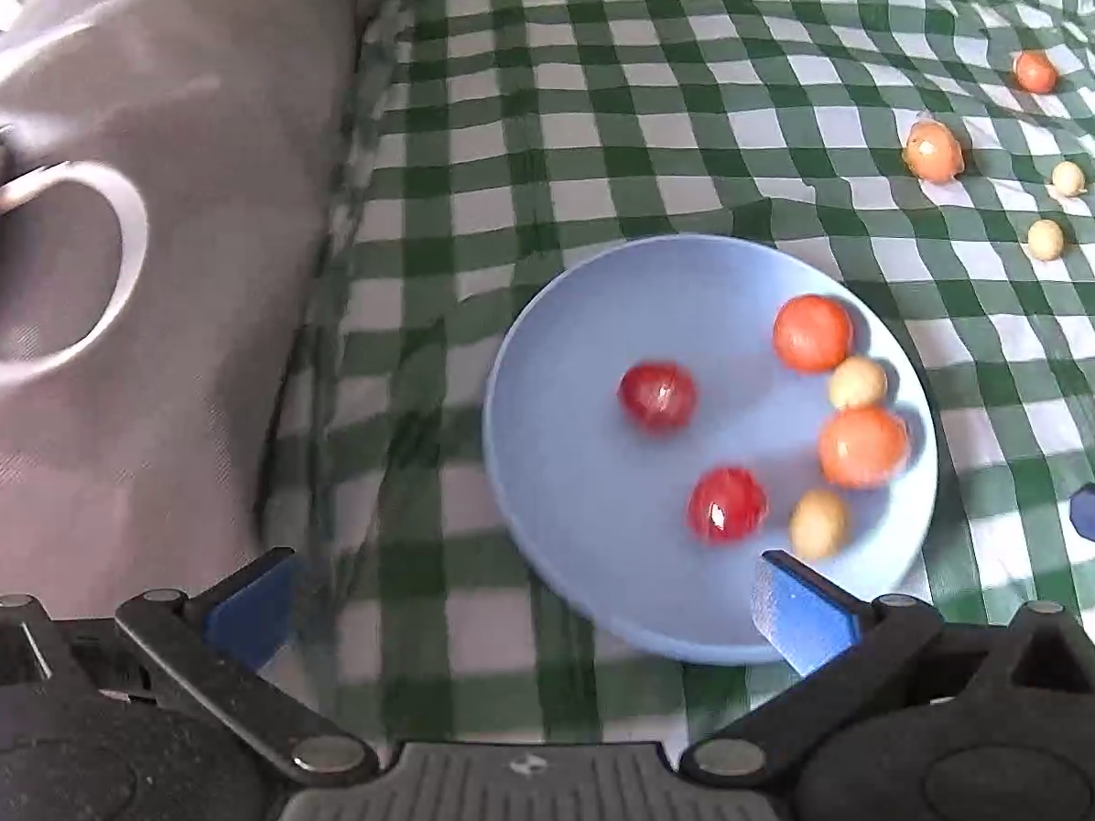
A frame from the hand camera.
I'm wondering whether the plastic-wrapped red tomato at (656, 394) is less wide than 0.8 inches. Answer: No
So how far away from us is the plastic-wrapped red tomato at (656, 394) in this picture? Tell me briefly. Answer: It's 11.2 inches away.
